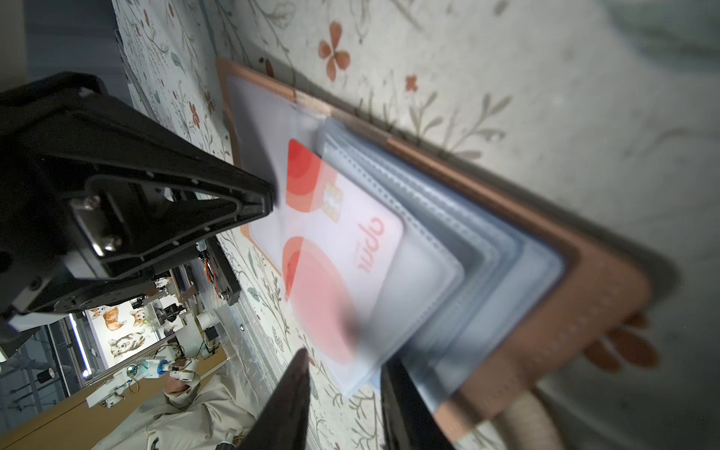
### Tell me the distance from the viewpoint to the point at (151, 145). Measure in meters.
about 0.101 m

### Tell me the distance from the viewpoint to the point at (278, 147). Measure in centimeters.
about 11.1 cm

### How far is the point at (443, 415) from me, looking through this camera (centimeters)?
about 8.6 cm

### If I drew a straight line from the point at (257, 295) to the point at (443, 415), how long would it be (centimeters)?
about 20.1 cm

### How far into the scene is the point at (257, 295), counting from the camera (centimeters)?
about 24.6 cm

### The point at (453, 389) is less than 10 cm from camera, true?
yes

